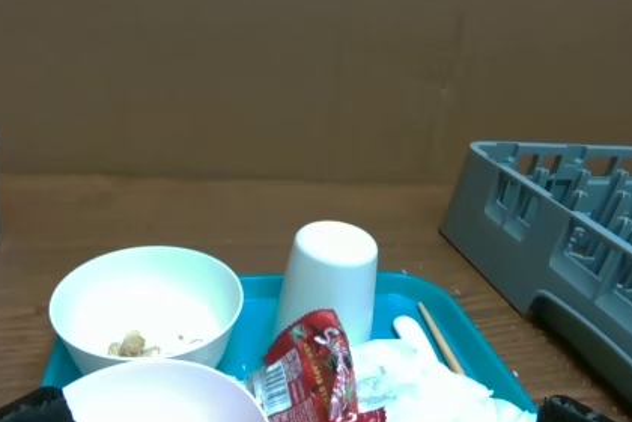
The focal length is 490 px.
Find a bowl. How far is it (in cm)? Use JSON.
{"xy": [158, 291], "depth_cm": 35.9}
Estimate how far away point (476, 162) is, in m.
0.499
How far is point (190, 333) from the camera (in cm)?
34.0
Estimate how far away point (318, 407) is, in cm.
27.1
